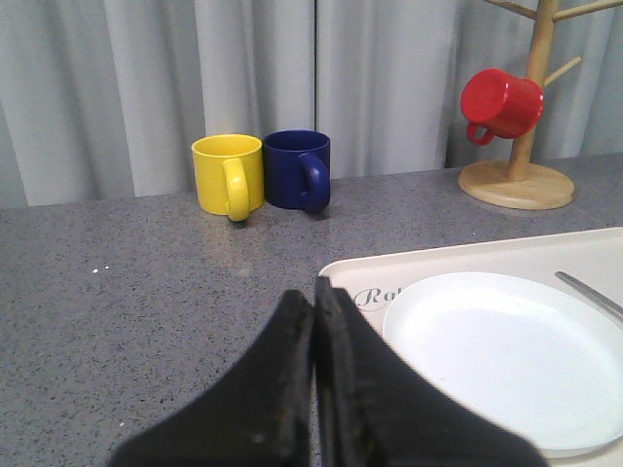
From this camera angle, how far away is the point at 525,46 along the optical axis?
67.8 cm

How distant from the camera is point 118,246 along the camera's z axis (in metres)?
0.545

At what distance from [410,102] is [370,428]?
658 millimetres

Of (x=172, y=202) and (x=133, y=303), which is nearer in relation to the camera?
(x=133, y=303)

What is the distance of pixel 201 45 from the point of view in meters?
0.602

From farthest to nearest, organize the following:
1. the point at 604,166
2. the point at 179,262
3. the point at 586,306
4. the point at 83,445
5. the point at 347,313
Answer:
1. the point at 604,166
2. the point at 179,262
3. the point at 586,306
4. the point at 83,445
5. the point at 347,313

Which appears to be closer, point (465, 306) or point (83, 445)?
point (83, 445)

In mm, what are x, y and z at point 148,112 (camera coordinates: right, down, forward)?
(-213, -129, 624)

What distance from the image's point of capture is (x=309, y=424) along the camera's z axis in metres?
0.086

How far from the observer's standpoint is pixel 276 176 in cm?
61.2

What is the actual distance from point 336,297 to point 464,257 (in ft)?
1.380

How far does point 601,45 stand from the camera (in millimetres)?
694

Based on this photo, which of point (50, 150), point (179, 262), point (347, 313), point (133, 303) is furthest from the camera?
point (50, 150)

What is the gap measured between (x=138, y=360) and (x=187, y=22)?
426 mm

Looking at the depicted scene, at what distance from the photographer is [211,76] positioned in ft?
2.025

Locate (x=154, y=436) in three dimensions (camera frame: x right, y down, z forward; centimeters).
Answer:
(-2.0, 2.8, 6.0)

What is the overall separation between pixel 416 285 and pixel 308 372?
0.348 metres

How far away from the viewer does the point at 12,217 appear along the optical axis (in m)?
0.615

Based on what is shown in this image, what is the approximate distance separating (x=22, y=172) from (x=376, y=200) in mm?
463

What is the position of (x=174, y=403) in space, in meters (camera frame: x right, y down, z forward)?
(-0.098, 0.137, 0.343)

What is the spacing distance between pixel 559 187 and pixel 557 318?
0.293m

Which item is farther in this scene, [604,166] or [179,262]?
[604,166]

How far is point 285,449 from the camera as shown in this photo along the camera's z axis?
0.059 meters
